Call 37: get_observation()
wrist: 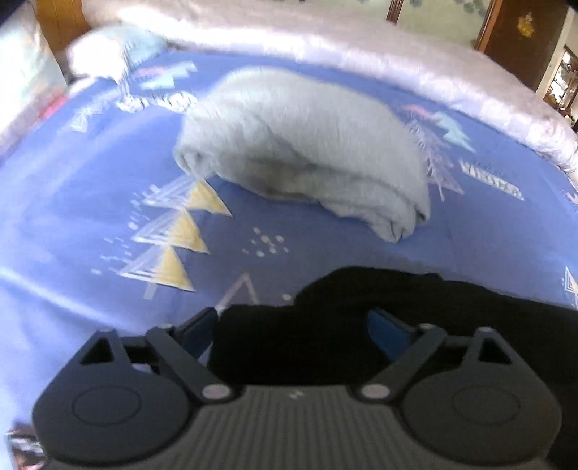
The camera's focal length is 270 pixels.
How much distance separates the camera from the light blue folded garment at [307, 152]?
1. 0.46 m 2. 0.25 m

2. 0.25 m

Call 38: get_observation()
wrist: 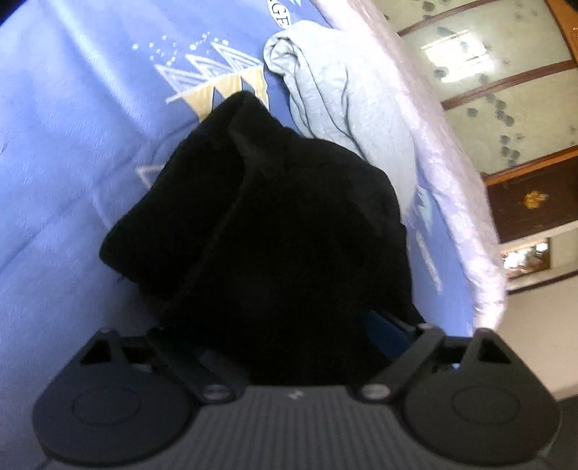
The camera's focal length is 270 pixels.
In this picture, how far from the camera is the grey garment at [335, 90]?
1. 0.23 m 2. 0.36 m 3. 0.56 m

1. 0.23 m

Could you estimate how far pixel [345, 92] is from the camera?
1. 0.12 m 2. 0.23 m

2. 0.23 m

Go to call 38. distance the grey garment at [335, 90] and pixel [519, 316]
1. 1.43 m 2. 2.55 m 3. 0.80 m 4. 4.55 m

2. 2.55 m

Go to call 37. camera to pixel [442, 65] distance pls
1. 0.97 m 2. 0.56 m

2. 0.56 m

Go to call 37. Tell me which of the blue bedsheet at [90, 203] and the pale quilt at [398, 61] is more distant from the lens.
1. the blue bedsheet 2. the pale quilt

2. the pale quilt

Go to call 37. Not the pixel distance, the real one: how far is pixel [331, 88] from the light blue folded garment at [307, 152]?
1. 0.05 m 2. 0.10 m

2. 0.10 m

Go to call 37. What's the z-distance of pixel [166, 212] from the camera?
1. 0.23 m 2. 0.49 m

1. 0.23 m

